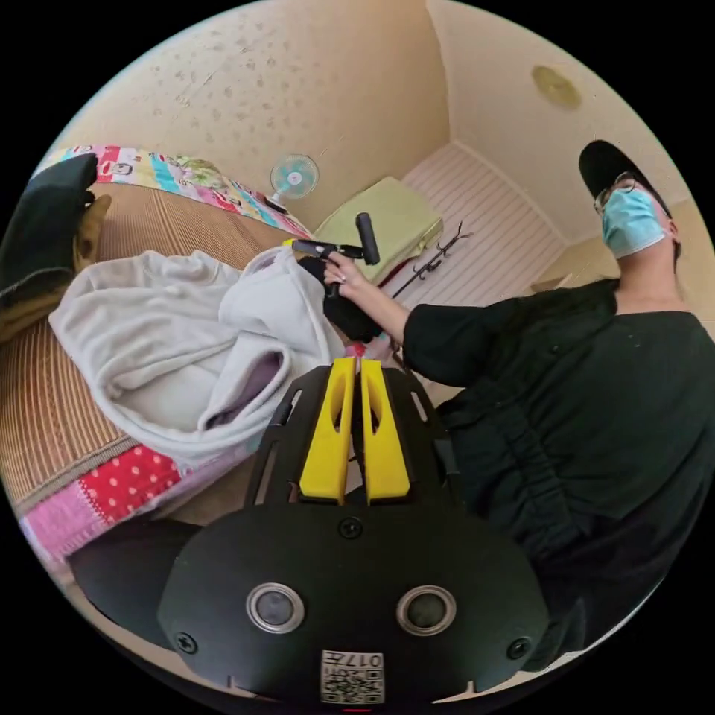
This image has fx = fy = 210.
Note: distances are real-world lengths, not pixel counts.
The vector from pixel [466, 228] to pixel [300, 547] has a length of 3.24 m.
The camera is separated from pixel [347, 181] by 1.80 m.
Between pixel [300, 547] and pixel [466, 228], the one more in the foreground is pixel [300, 547].
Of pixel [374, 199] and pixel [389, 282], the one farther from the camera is pixel [389, 282].
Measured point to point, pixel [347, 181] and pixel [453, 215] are 1.48 m apart.
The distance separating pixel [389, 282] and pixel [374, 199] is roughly 1.12 m.
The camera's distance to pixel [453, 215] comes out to 2.25 m.
